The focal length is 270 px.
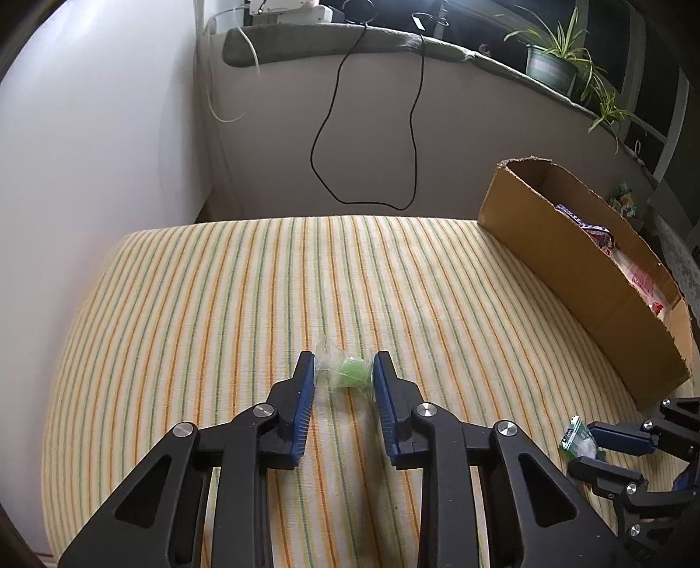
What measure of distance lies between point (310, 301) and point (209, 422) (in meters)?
0.086

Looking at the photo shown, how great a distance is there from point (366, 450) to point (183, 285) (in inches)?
5.65

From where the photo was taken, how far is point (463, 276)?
176 mm

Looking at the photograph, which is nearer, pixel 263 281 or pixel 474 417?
pixel 474 417

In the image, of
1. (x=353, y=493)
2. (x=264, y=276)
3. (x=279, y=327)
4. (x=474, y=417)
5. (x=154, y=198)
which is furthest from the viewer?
(x=154, y=198)

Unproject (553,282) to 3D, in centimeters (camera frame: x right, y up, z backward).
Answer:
(17.0, 0.6, -17.1)

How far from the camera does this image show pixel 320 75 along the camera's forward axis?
335 mm

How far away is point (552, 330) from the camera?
0.494 feet

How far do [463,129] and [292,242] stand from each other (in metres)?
0.463

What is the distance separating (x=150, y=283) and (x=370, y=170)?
1.458ft

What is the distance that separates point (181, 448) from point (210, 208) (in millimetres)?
556

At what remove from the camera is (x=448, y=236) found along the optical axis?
0.666 feet

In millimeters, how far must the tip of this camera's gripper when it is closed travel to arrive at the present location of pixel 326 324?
23

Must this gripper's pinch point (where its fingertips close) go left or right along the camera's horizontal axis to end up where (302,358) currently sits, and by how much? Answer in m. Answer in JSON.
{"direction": "left", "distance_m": 0.018}

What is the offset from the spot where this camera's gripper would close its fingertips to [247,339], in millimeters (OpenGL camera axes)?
(-51, 9, -3)

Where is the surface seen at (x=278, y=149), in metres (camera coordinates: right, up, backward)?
(-0.120, 0.254, -0.427)

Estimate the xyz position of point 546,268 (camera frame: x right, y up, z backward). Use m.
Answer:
(0.162, 0.018, -0.173)

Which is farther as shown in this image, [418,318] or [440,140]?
[440,140]

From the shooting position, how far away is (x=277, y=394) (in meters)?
0.089

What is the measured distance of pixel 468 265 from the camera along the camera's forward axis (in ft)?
0.604

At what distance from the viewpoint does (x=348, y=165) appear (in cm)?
46.8

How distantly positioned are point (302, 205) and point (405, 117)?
0.269 meters

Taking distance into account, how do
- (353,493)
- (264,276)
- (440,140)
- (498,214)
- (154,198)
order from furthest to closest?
(440,140), (154,198), (498,214), (264,276), (353,493)

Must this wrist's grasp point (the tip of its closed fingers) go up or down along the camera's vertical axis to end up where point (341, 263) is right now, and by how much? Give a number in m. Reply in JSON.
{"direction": "up", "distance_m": 0.052}

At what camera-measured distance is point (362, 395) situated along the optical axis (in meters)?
0.120

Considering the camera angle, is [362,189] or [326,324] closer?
[326,324]

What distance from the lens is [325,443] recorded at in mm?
104
